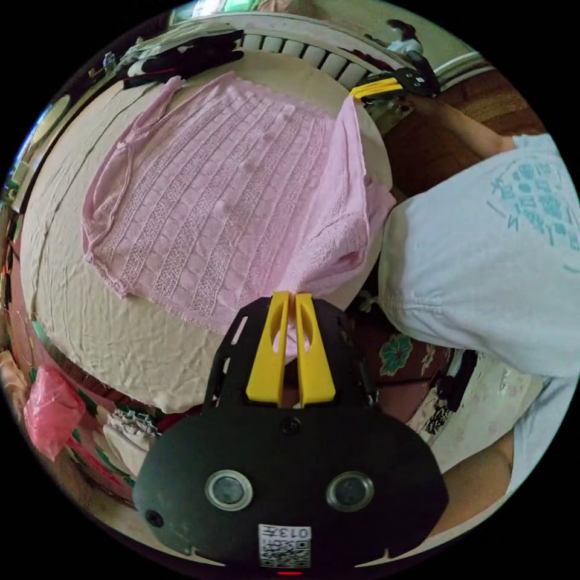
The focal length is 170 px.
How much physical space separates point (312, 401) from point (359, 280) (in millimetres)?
299

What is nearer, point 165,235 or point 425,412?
point 165,235

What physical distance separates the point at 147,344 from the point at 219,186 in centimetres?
28.1

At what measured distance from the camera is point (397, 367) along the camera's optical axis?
1.683 feet

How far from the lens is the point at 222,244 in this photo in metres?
0.23

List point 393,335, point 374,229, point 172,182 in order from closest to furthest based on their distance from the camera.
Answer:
point 172,182, point 374,229, point 393,335

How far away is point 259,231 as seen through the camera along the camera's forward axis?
0.25 meters

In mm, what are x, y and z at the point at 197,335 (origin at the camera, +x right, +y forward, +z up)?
(-149, 236, -65)

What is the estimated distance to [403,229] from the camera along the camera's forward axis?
0.29m

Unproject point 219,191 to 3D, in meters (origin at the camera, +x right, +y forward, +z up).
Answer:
(-0.119, 0.226, 0.162)

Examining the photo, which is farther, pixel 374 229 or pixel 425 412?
pixel 425 412

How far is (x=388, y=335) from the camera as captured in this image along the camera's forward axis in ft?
1.56

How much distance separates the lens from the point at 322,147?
277 millimetres

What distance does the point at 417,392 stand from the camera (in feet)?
1.98

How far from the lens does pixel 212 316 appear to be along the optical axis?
24.1 cm

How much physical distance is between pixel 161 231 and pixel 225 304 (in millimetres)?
156

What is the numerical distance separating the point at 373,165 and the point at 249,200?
344mm

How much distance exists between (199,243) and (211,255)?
0.090 ft

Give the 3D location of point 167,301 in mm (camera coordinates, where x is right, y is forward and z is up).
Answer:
(-192, 216, -12)

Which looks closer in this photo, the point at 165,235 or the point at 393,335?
the point at 165,235

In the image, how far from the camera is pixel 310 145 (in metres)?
0.27

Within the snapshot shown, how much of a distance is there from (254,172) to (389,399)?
2.642 ft

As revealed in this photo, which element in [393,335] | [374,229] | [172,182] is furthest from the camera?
[393,335]
